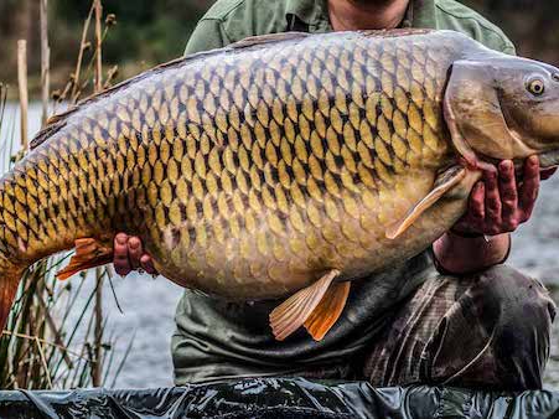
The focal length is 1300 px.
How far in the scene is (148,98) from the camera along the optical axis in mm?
1952

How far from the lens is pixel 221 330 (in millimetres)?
2514

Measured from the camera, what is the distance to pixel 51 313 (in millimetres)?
2909

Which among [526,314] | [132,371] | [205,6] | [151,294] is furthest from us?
[205,6]

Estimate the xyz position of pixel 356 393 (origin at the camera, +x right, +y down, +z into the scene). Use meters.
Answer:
(0.13, 0.30, 2.13)

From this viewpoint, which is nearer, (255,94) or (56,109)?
(255,94)

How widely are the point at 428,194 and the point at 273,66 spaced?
0.30 m

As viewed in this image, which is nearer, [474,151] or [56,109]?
[474,151]

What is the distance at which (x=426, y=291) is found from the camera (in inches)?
95.3

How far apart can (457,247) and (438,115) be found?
47 centimetres

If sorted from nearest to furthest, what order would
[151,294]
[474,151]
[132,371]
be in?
[474,151], [132,371], [151,294]

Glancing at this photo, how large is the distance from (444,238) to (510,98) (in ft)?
1.56

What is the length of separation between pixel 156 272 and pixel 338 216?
1.16 ft

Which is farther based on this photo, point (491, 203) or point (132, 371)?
point (132, 371)

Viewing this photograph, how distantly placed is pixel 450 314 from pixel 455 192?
52 cm

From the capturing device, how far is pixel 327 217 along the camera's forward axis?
189cm

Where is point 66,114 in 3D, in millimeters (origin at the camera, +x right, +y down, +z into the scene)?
(-329, -146, 2005)

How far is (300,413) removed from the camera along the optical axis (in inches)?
83.2

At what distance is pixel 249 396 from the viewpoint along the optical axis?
2.14 m

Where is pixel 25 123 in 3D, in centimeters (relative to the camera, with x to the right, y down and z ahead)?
(-53, -18, 270)

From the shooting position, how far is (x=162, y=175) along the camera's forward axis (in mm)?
1946

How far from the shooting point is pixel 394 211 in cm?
189

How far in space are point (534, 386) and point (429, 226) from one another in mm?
560
